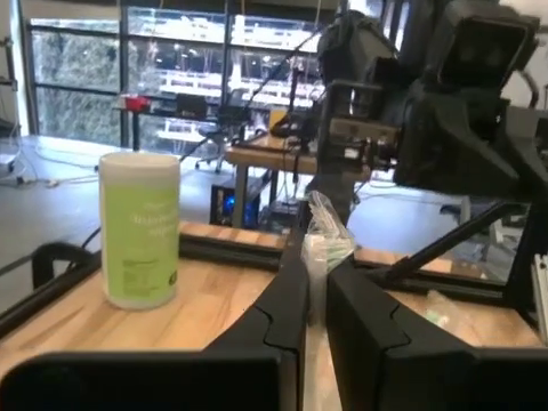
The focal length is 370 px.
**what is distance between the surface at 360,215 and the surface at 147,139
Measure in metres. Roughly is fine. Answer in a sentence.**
The surface at 147,139 lies at a distance from the surface at 360,215 of about 2.6 metres.

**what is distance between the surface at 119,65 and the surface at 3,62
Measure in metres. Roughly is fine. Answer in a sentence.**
The surface at 3,62 lies at a distance from the surface at 119,65 of about 1.2 metres.

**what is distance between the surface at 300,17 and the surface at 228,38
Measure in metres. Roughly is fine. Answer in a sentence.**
The surface at 228,38 lies at a distance from the surface at 300,17 of about 0.9 metres.

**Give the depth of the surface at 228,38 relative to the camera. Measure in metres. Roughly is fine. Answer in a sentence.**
The image puts the surface at 228,38 at a depth of 4.3 metres.

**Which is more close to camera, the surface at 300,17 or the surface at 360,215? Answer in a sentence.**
For the surface at 300,17 versus the surface at 360,215, closer to the camera is the surface at 360,215.

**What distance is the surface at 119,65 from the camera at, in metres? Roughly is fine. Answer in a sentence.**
As far as I can tell, the surface at 119,65 is 4.6 metres from the camera.

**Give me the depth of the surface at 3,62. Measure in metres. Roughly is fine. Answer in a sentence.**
The estimated depth of the surface at 3,62 from the camera is 3.8 metres.

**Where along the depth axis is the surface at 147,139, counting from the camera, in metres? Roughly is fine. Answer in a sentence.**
The estimated depth of the surface at 147,139 from the camera is 4.4 metres.

